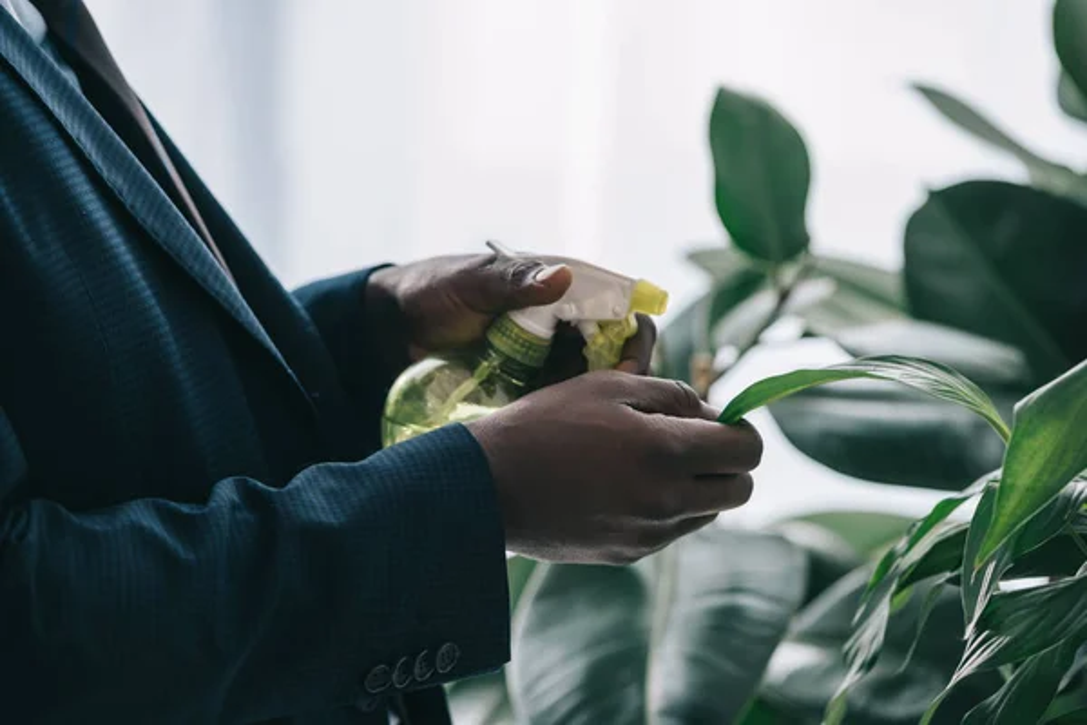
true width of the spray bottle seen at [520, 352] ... 0.084 m
